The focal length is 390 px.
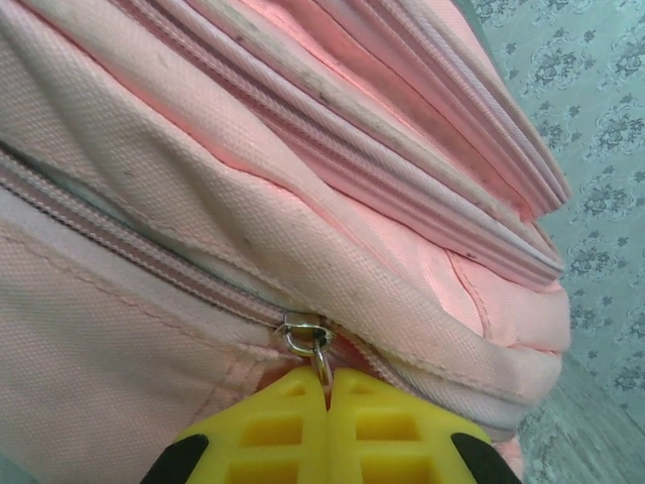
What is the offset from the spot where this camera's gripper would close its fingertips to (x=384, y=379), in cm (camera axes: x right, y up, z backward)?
(1.2, 0.7, 1.1)

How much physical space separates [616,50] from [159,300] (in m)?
0.604

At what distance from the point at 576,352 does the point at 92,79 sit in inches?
27.17

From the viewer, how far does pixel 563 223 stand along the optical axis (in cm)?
54.3

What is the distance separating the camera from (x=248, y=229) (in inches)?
2.84

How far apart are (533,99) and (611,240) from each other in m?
0.217

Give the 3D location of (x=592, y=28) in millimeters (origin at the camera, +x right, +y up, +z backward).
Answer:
(328, 261, -477)

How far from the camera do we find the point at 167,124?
0.067 meters

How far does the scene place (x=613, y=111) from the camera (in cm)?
48.9

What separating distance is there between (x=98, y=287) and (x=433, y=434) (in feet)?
0.224

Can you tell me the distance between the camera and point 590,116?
1.640ft

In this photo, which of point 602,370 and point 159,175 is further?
point 602,370

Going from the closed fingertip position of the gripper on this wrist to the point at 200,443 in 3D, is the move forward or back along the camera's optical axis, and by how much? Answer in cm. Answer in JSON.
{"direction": "back", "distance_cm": 3.2}

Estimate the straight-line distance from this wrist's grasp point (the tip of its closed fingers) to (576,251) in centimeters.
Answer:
57.5

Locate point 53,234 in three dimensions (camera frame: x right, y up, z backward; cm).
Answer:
(-5.3, 0.2, -7.6)

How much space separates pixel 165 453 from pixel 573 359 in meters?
0.628

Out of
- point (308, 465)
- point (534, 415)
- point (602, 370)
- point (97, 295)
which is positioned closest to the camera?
point (308, 465)

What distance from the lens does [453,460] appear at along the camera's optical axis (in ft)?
0.184

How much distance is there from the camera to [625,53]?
0.471m

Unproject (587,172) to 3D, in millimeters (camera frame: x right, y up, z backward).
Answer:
(349, 92, -517)

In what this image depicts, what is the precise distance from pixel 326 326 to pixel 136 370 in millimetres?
44

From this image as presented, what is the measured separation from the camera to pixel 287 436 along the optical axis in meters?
0.072

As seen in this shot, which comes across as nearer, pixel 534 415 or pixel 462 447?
pixel 462 447

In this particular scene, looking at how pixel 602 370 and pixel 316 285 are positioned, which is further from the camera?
pixel 602 370

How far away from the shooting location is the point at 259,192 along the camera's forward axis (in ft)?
0.230

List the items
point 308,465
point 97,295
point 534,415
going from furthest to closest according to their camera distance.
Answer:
point 534,415 > point 97,295 > point 308,465

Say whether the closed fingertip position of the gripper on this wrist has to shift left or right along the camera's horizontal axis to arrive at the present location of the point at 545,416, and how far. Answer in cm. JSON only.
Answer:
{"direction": "right", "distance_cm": 20.6}
